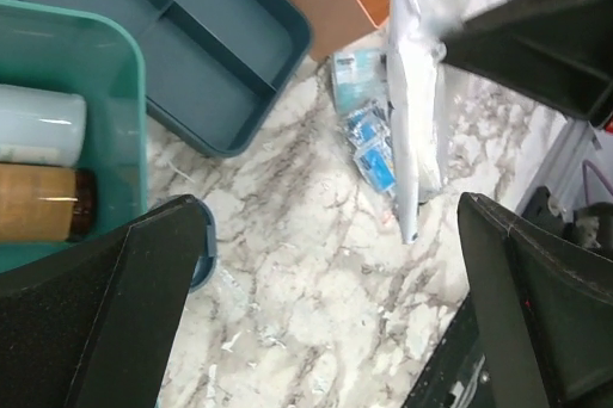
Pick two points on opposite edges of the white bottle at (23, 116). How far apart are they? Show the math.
True size ~ 4.1 cm
Edge pixels: (17, 161), (28, 87)
Size in pixels = sqrt((28 - 17)**2 + (161 - 87)**2) = 75 px
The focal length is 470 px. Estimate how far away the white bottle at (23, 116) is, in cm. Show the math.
Distance from the camera = focal length * true size / size in pixels = 470 * 4.1 / 75 = 25.7 cm
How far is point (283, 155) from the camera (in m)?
0.409
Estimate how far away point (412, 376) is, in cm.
45.7
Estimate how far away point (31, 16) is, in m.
0.201
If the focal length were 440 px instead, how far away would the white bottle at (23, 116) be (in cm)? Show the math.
Distance from the camera = focal length * true size / size in pixels = 440 * 4.1 / 75 = 24.1 cm
